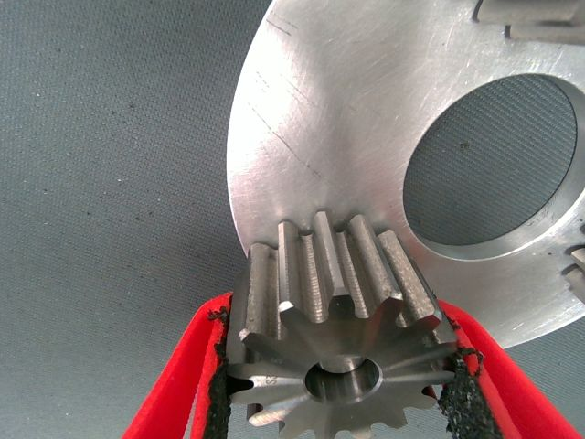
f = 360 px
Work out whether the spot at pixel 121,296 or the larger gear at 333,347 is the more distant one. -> The spot at pixel 121,296.
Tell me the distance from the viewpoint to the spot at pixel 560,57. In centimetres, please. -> Approx. 7.9 centimetres.
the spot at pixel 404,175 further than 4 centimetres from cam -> Yep.
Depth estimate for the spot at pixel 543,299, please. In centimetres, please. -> Approx. 11.6 centimetres.
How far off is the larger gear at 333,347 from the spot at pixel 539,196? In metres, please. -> Approx. 0.080 metres.
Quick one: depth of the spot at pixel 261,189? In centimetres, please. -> Approx. 8.8 centimetres.
